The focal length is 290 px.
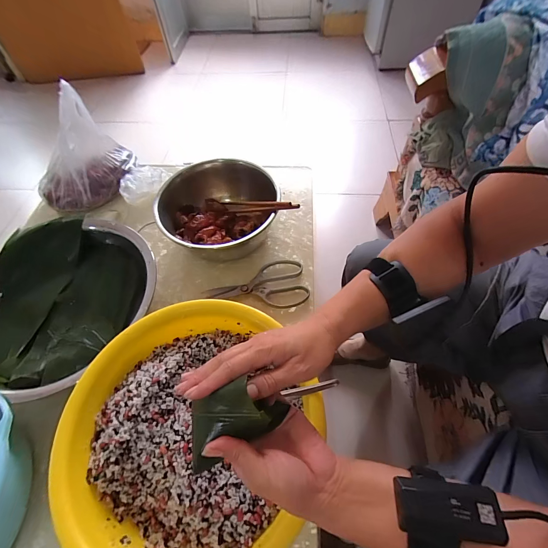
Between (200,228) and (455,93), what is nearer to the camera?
(200,228)

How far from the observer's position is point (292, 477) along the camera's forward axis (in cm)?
23.9

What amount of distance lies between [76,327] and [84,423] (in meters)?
0.182

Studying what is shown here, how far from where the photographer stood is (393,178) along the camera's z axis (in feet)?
3.484

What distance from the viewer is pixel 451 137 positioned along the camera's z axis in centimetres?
75.1

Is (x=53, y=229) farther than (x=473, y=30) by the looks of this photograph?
No

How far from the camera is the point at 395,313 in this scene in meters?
0.311

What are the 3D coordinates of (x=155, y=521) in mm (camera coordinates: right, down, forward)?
(-141, 295, 343)

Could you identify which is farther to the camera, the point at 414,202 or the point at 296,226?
the point at 414,202

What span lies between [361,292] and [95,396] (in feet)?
1.223

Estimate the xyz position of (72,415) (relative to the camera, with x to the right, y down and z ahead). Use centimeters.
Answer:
(-25.3, 17.8, 36.2)

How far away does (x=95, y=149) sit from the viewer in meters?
0.710

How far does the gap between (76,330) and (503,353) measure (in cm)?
65.1

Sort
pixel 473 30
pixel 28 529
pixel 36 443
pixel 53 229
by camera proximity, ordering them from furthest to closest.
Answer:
pixel 473 30, pixel 53 229, pixel 36 443, pixel 28 529

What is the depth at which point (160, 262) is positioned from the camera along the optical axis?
0.621 metres

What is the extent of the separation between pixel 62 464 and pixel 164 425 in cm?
11.7

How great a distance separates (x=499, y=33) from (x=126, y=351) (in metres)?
1.007

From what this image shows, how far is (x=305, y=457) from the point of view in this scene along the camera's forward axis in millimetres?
259

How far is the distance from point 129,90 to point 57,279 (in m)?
1.981

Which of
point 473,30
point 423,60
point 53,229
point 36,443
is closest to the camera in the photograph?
point 36,443

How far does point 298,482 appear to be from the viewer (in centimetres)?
23.8

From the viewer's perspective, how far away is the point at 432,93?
0.773 meters

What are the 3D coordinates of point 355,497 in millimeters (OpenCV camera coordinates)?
(70, 190, 245)
